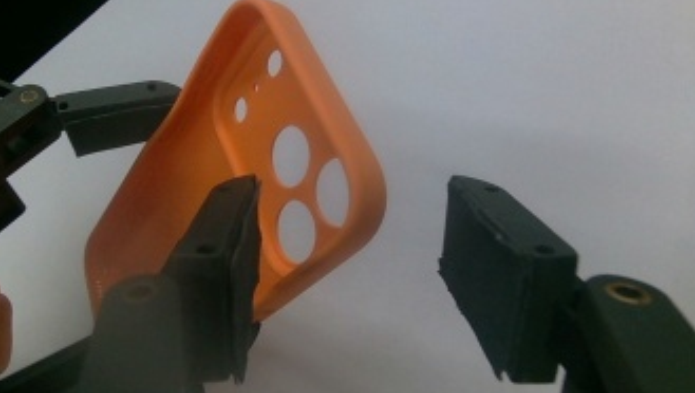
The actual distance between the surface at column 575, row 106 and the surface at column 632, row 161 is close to 45 millimetres.
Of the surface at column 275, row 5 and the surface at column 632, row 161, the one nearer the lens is the surface at column 275, row 5.
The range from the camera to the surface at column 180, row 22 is 407 millimetres.
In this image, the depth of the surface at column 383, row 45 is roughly 330 millimetres.
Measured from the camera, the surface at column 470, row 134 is 271 millimetres away.
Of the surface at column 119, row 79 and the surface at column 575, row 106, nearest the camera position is the surface at column 575, row 106.
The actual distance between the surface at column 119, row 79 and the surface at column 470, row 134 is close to 295 millimetres.
